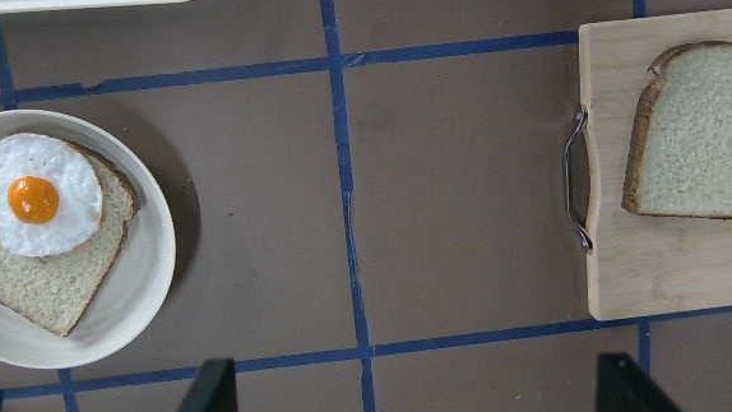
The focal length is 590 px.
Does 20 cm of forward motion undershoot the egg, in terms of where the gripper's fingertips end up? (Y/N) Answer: Y.
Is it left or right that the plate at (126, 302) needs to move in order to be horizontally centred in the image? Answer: Right.
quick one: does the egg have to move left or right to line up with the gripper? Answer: Right.
